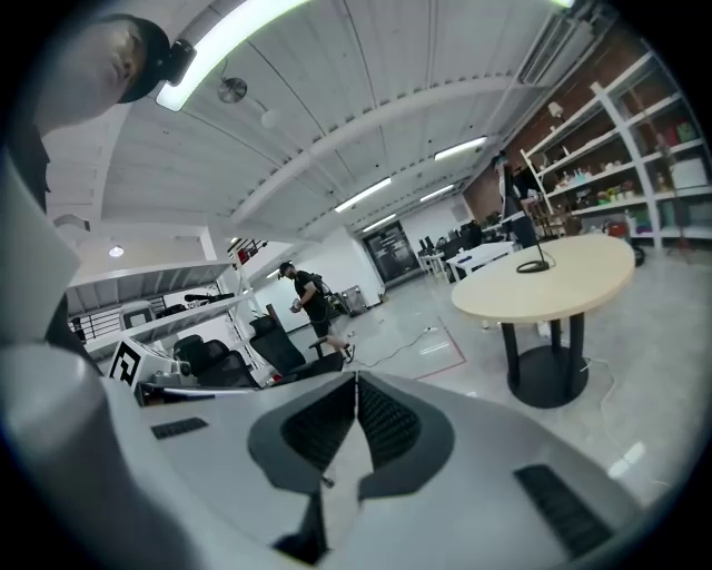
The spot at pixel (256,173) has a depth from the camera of 1.718 metres.
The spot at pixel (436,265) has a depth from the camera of 4.673 metres.
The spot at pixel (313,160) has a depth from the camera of 1.775 metres.
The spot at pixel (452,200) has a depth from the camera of 4.525 metres.
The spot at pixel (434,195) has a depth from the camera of 4.551 metres.
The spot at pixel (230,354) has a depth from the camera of 1.091 metres.
